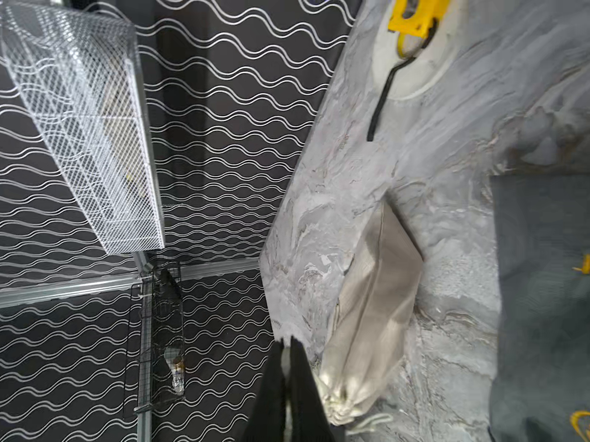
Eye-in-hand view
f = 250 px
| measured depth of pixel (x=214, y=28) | 37.8 cm |
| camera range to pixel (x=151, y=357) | 74.5 cm |
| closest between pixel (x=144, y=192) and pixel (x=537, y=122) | pixel (x=537, y=122) |
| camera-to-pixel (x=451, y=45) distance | 25.1 cm |
